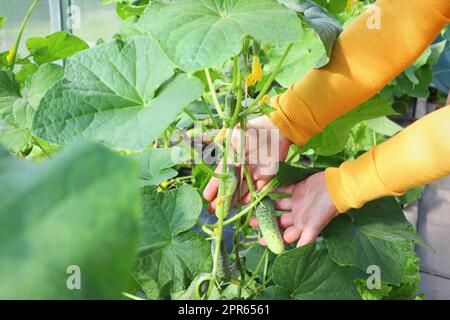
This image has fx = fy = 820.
What depth would a depth sensor at the camera report for the large green leaf at (115, 95)? Tell me briefly.

Close to 115 cm.

What depth would a depth sensor at the camera report for the surface at (306, 60)? Tell me briefly.

Close to 157 cm.

What depth would a depth sensor at the camera report for the surface at (312, 226)? Tell me briefly.

Close to 139 cm.

What depth would a depth sensor at the camera report for the small cucumber at (269, 225)? Tell me briefly.

Close to 130 cm.

What depth would a depth sensor at the camera report for the surface at (348, 252)? Tell me briefly.

Close to 138 cm.

